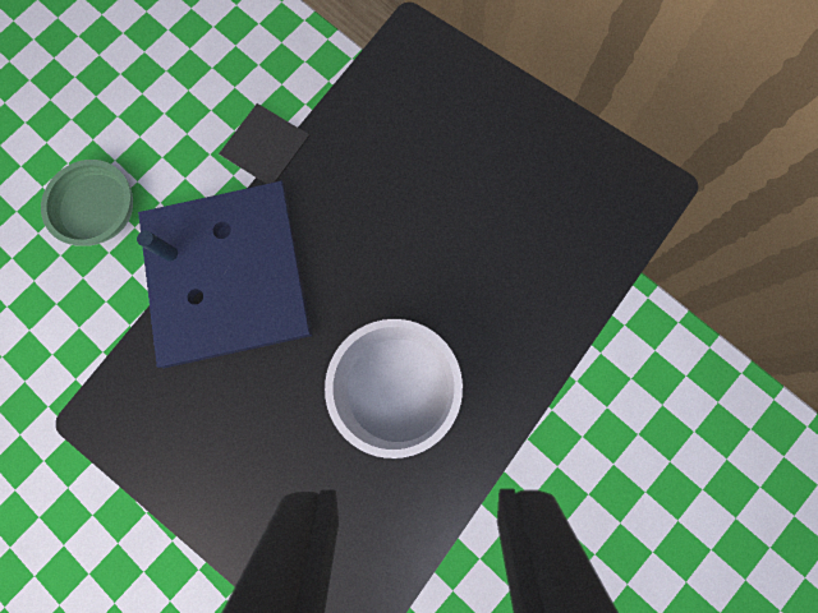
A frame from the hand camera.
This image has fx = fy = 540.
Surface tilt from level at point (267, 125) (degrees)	0
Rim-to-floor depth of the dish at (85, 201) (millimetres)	10
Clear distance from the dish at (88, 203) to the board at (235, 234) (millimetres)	6
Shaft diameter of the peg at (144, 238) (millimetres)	11
